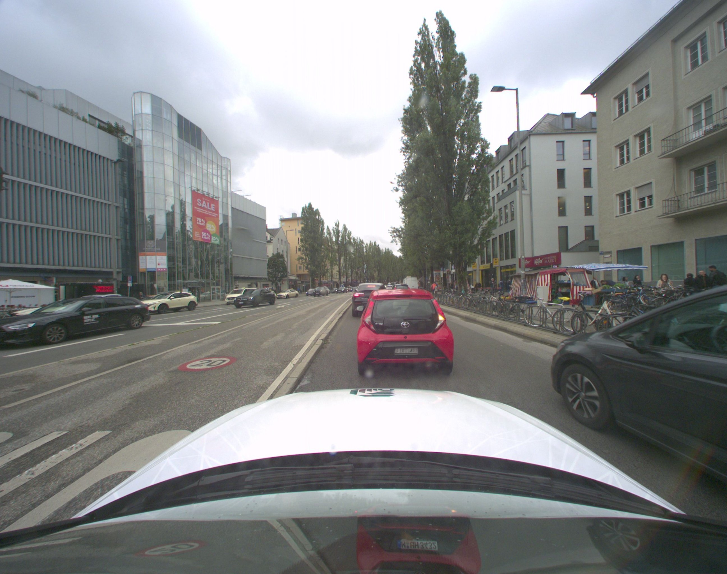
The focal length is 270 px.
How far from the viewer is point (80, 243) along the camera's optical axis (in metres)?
30.1

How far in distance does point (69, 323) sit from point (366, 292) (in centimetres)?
1054

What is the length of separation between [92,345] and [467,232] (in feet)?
89.2

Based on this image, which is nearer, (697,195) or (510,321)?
(510,321)

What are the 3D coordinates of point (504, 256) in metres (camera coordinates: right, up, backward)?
(18.26, 3.77, -36.45)

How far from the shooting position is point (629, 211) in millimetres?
21245

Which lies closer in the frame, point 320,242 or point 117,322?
point 117,322

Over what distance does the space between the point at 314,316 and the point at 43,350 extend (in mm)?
8449

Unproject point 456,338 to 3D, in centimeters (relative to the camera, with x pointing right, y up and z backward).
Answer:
(240, -144, -744)

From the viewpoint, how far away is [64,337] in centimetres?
887

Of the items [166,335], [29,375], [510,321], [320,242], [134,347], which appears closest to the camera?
[29,375]

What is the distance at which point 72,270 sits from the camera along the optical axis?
2889cm

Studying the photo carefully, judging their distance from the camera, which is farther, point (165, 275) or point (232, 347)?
point (165, 275)

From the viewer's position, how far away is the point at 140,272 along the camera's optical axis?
3276 centimetres

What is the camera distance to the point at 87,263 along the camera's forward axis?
30285 mm

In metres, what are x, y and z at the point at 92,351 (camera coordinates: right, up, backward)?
(-7.27, -1.73, -7.17)

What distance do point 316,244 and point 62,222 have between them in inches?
1994

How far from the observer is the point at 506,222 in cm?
3621

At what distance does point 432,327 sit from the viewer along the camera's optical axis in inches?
382

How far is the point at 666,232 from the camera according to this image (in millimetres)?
18466

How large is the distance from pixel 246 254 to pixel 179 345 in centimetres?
5422

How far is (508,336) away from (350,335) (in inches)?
180

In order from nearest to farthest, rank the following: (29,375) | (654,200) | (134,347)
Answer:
1. (29,375)
2. (134,347)
3. (654,200)
